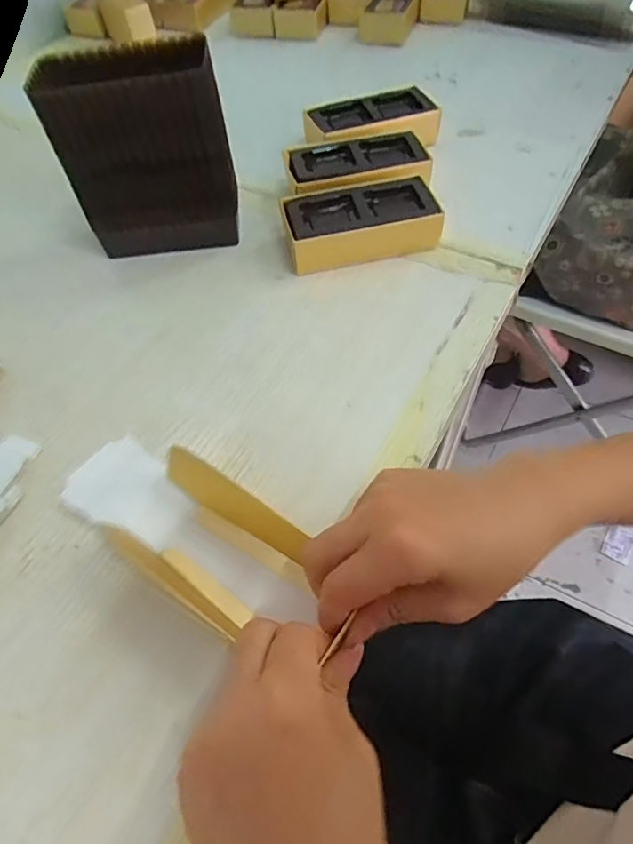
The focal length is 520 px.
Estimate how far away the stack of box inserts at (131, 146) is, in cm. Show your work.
Edges: (111, 45), (151, 255)
Physical size ≈ 15.8 cm
Size in pixels = √((151 − 111)² + (255 − 45)²) = 214 px
Distance from the camera = focal length × physical size / size in pixels = 520 × 15.8 / 214 = 38.4 cm
